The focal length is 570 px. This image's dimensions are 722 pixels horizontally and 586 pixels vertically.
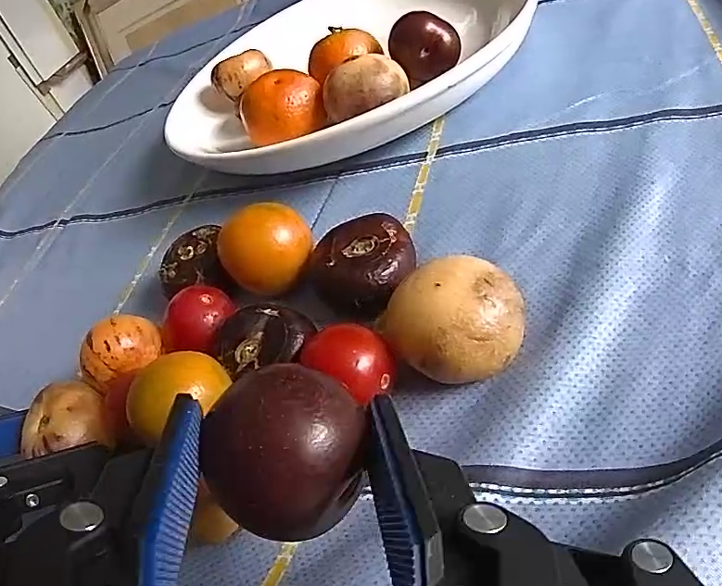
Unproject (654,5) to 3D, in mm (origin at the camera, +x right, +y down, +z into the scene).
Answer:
(191, -174, 291)

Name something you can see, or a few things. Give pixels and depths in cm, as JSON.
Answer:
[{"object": "dark purple round fruit", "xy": [282, 451], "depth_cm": 10.9}]

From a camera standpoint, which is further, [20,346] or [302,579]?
[20,346]

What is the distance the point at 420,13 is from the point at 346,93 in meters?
0.070

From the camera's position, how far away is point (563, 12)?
32.6cm

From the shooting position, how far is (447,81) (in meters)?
0.245

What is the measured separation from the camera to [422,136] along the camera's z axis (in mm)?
288

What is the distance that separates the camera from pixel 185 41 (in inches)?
26.20

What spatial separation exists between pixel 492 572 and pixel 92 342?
191 mm

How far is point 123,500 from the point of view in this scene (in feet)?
0.266

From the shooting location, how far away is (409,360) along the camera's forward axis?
17.8 cm

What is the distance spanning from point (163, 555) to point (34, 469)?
0.421 feet

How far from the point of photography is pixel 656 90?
0.239 meters

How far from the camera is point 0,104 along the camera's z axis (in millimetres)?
1304

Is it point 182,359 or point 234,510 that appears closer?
point 234,510

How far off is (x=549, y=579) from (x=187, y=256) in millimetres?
222

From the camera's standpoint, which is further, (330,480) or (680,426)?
(680,426)

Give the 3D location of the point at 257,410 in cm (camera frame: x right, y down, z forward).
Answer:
(-2.1, 2.4, 11.4)
